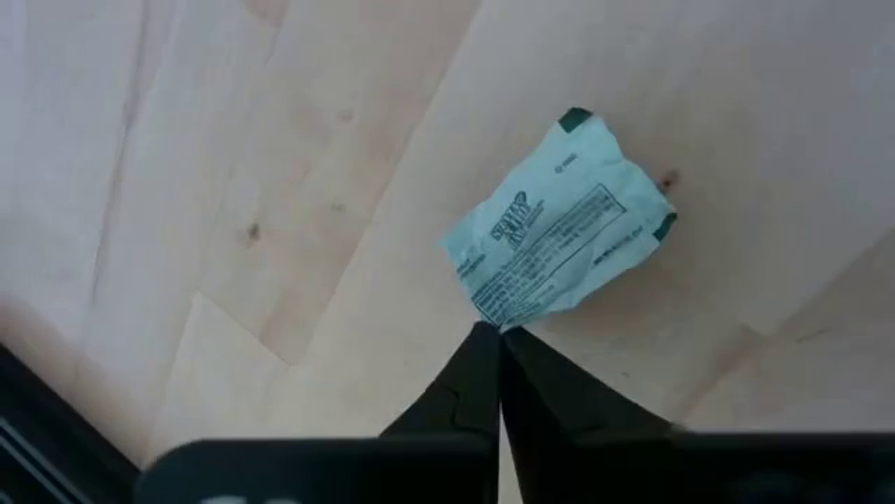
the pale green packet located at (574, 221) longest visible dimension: 5.0 cm.
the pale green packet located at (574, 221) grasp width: 3.3 cm.
